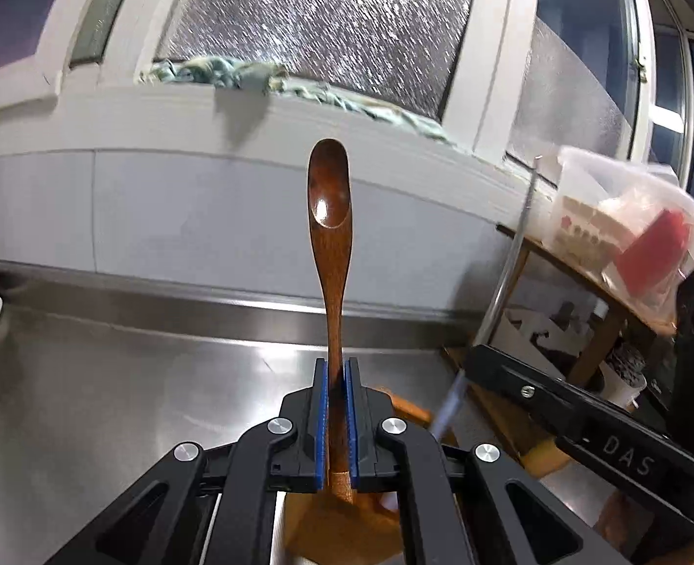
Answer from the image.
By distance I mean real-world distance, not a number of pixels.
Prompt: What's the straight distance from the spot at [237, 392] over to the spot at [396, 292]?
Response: About 8.5 in

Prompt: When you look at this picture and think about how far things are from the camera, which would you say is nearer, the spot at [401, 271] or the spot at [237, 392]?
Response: The spot at [237, 392]

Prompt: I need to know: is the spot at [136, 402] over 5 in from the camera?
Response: Yes

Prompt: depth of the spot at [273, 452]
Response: About 2.7 in

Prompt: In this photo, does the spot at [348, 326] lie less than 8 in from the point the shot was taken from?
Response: No

